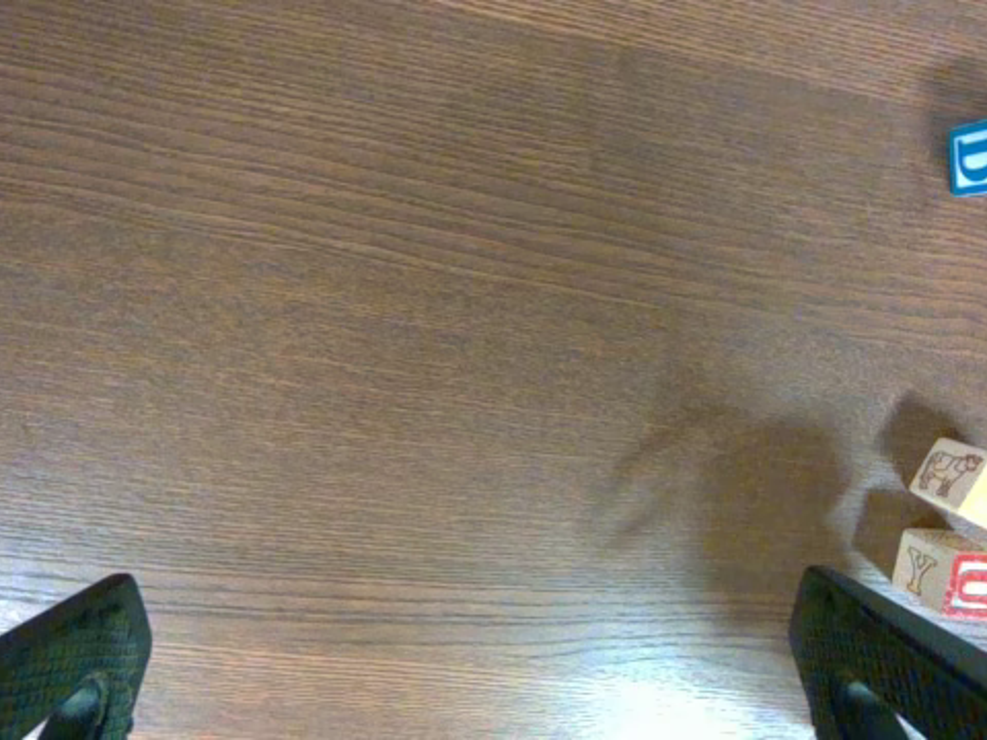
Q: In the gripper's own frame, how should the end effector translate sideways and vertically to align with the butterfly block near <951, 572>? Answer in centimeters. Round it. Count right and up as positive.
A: (21, -14)
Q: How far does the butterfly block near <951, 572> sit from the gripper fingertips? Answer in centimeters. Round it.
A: 30
